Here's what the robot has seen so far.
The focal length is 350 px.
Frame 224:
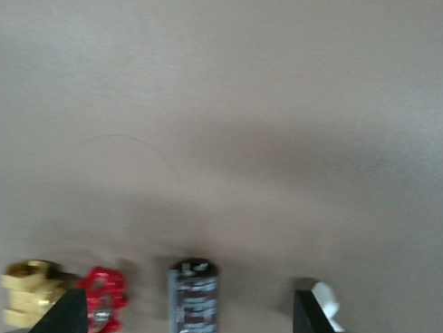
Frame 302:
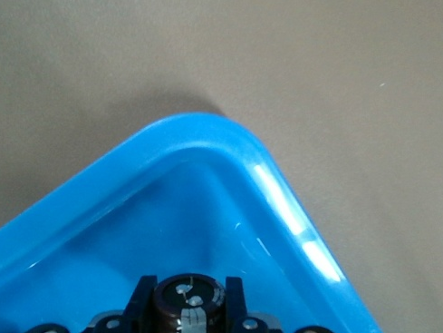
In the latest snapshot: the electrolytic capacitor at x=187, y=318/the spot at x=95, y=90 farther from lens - the spot at x=95, y=90
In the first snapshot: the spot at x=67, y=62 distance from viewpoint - 20.3 cm
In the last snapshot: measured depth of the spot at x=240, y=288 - 14.7 cm
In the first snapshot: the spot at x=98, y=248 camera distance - 22.2 cm
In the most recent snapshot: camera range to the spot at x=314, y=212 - 18.7 cm
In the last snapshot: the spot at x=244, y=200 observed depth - 16.5 cm
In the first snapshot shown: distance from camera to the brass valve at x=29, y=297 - 20.4 cm
